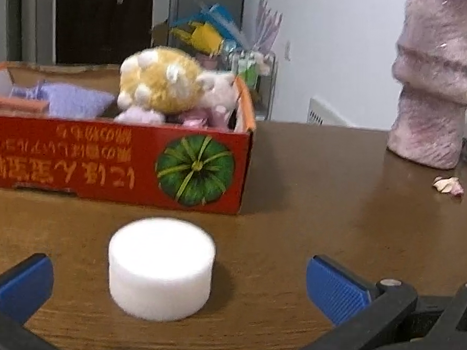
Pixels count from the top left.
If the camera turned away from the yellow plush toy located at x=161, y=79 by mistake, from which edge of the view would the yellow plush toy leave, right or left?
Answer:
left
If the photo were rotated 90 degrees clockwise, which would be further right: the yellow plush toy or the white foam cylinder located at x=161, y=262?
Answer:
the yellow plush toy
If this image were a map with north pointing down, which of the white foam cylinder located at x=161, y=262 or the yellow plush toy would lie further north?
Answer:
the white foam cylinder
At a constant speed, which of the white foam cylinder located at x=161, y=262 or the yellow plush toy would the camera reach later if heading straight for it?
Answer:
the yellow plush toy
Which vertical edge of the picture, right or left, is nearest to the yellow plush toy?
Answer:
left
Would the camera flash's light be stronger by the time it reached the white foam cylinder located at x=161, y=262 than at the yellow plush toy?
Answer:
yes
